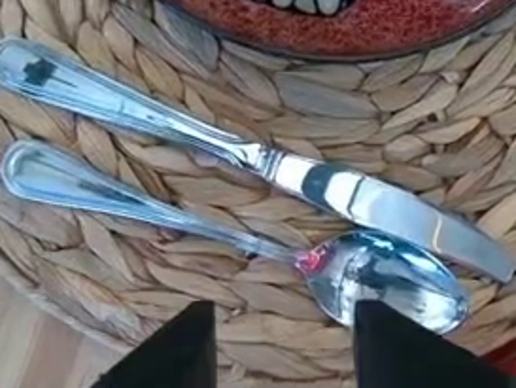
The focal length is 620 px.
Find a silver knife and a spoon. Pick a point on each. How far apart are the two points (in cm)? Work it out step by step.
Silver knife: at (34, 70), depth ≈ 23.0 cm
Spoon: at (363, 267), depth ≈ 21.8 cm
Gap in the image plane ≈ 14.1 cm
Depth gap = 23.0 − 21.8 = 1.2 cm
Straight-line distance = √(gap in the image plane² + depth gap²) = √(14.1² + 1.2²) = 14.2 cm
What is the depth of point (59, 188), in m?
0.234
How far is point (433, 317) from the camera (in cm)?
21.4
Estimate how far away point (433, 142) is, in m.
0.245
